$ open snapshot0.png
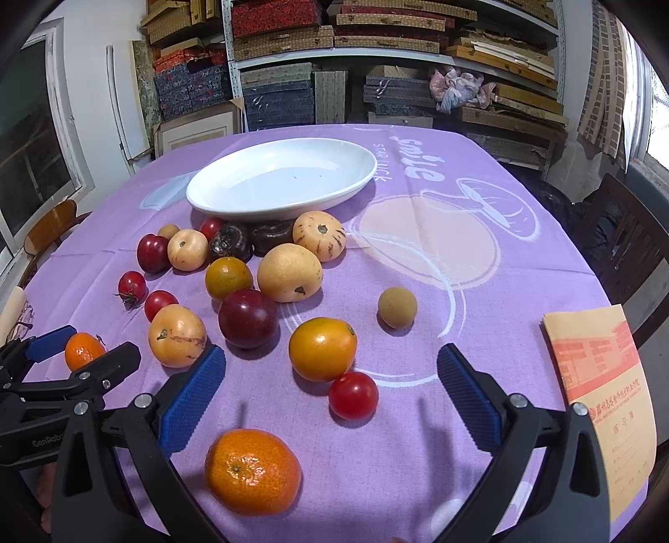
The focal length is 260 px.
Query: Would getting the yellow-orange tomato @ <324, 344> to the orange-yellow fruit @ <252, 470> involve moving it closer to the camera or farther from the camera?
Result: Closer
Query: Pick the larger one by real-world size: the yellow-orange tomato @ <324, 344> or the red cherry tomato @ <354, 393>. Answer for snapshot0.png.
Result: The yellow-orange tomato
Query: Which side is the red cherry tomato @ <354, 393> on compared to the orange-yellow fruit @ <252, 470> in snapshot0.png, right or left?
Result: Right
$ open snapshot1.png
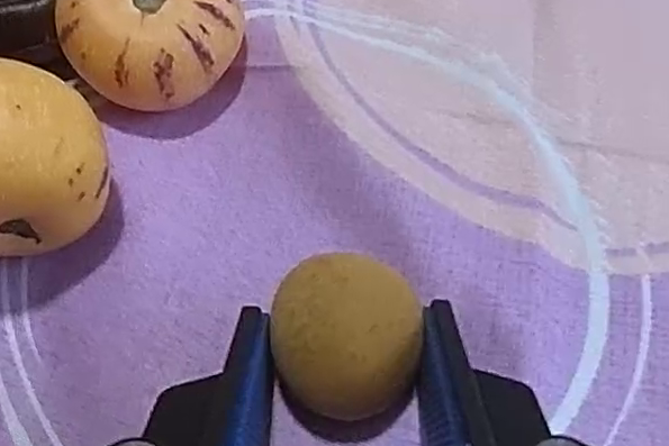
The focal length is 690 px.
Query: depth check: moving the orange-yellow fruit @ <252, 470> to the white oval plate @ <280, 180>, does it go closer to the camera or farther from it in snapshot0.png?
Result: Farther
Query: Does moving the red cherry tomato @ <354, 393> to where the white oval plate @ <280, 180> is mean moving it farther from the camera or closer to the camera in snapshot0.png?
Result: Farther
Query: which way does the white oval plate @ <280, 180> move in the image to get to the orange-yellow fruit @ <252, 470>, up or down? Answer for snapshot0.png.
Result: Down
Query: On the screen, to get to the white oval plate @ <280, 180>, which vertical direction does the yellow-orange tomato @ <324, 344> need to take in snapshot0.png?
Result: Up
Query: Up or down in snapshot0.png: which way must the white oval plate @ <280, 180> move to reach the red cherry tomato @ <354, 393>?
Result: Down
